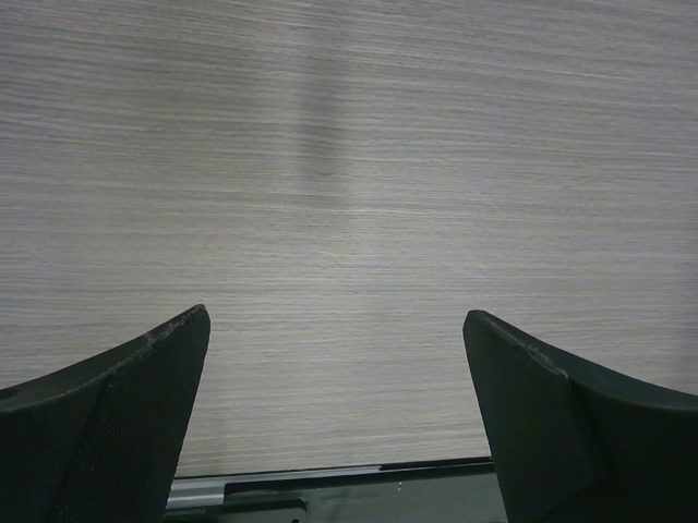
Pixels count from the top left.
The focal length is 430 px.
Give me the range from the camera to the point at 214,507. approx. 35.5 cm
Say the depth of the point at 404,267. approx. 32.2 cm
Compare the depth of the point at 418,494 and the point at 159,351; which is closer to the camera? the point at 159,351
how far apart the point at 368,505 and the point at 418,494 approx. 4.7 cm
Which one is more in the foreground, the point at 368,505 or the point at 573,442? the point at 573,442
What's the depth of the point at 512,253 in this frame? approx. 33.6 cm
I want to know how far the point at 573,442 is from the point at 214,507. approx. 35.8 cm
